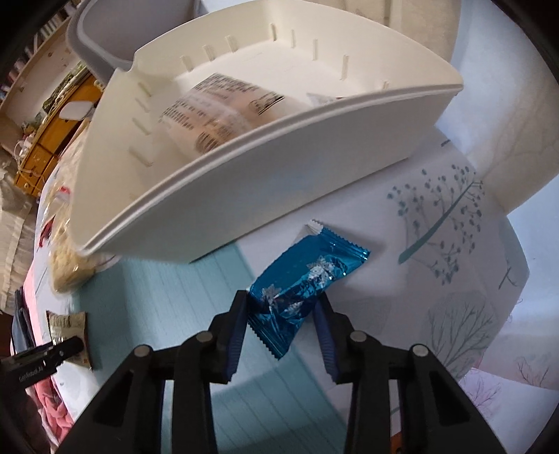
1. How long would a straight line from the white bin at (280, 175) to the printed pack at (224, 105) be? No need to be exact.
93 mm
2. Give the depth of pixel (401, 119) relative to the camera. No need to be exact.
81 mm
3. From the camera's point of view, is the shiny blue snack packet at (314, 272) more than 200 mm away? Write 1 for yes and 0 for no.
0
